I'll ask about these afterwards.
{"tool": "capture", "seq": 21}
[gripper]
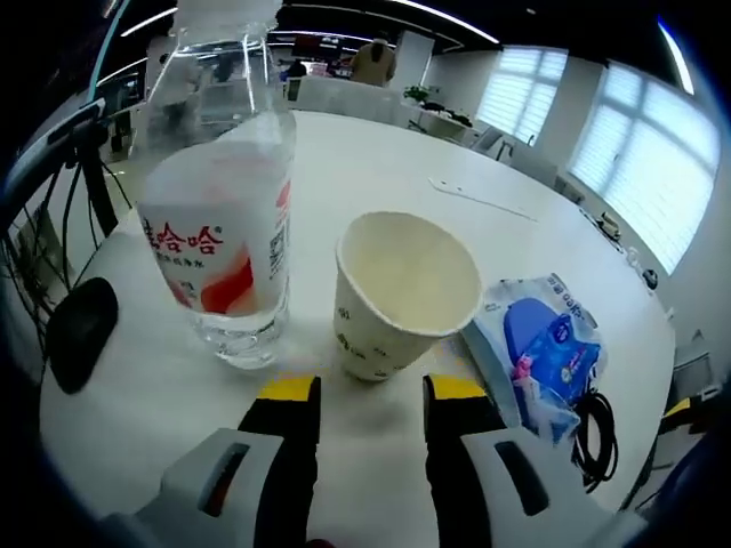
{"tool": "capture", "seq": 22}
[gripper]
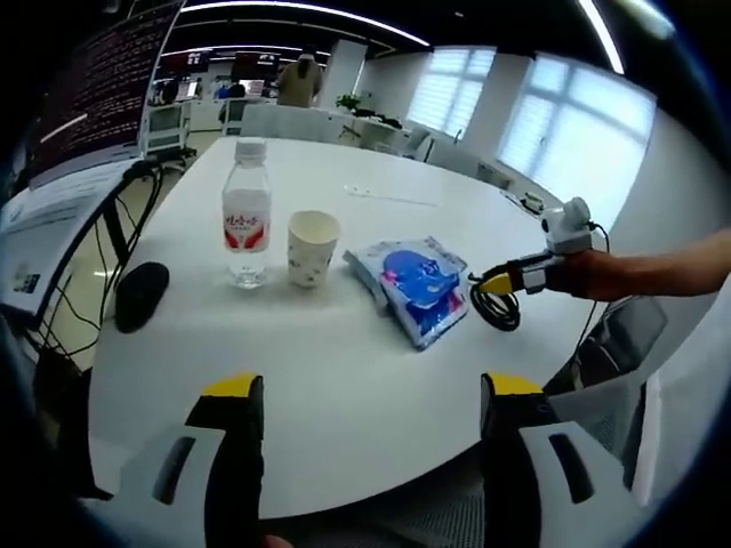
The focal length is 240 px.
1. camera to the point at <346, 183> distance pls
Depth: 63 centimeters.
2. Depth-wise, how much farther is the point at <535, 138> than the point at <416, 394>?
It's 183 centimeters farther away.
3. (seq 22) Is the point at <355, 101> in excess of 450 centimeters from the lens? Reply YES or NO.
NO
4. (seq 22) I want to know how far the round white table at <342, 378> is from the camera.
It's roughly 22 centimeters from the lens.
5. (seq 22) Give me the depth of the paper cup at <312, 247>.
I'd say 25 centimeters.
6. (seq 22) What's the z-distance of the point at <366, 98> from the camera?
Roughly 515 centimeters.
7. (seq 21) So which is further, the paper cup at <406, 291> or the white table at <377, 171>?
The white table is the farther one.
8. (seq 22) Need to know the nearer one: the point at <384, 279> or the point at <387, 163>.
The point at <384, 279> is the nearer one.
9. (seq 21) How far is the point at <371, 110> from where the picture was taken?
I'd estimate 84 centimeters.
